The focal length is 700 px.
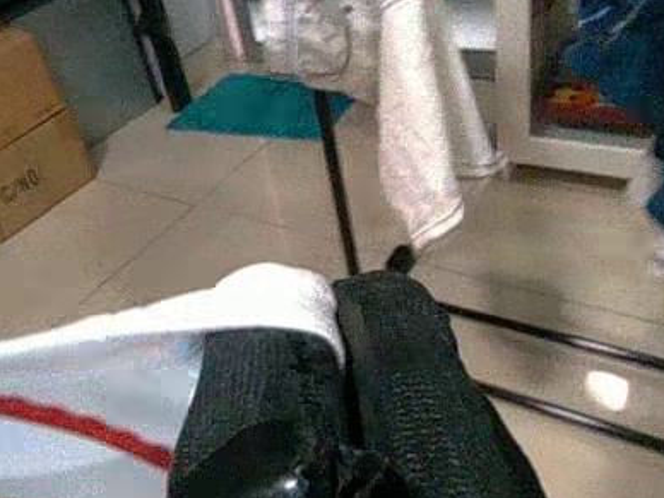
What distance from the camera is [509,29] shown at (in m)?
1.229

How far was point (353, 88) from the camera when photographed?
0.858 m

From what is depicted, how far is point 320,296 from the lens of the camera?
85 millimetres

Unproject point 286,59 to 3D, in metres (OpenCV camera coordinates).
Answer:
(-0.054, -0.223, 0.802)

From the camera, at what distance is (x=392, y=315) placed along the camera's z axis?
0.080 metres

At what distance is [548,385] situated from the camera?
1.039 metres

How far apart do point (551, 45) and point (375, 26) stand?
25.54 inches

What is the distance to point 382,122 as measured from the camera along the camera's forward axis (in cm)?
70.6

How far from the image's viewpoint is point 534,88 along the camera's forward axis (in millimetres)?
1308

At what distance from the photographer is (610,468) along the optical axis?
933 mm

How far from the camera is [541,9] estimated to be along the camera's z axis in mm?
1231

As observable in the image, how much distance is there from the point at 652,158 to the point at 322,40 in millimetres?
400

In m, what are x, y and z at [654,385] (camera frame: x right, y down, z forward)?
(0.449, 0.191, 1.012)

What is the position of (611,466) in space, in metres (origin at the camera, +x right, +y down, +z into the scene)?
(0.360, 0.281, 0.934)
